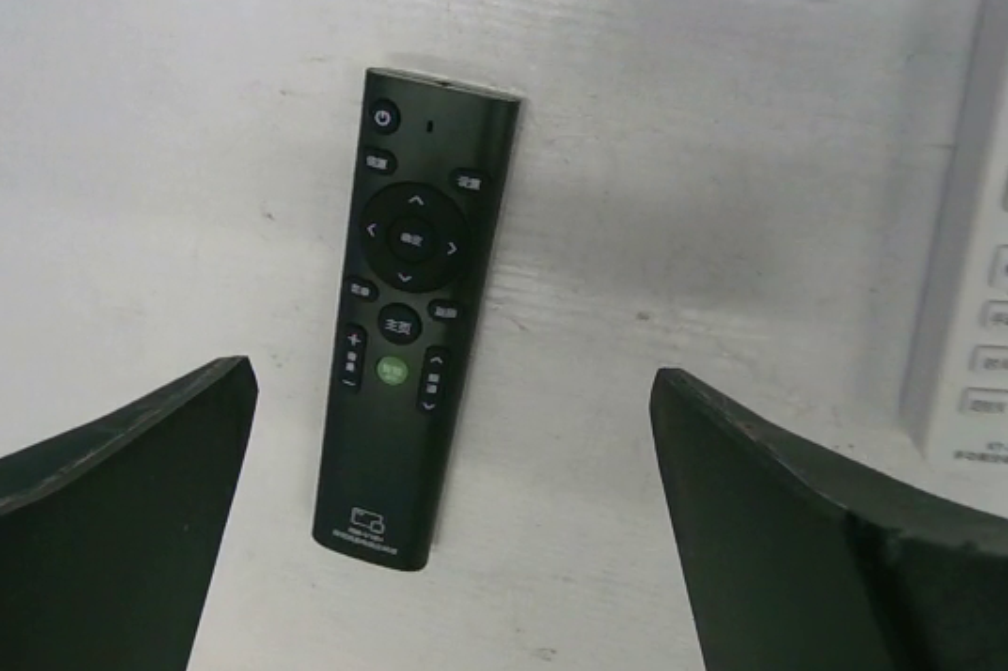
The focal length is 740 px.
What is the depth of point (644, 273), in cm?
19.7
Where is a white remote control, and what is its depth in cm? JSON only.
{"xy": [993, 371], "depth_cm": 16.7}
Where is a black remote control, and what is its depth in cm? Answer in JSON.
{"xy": [433, 151], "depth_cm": 18.4}
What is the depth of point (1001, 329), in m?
0.164
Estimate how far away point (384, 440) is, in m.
0.219
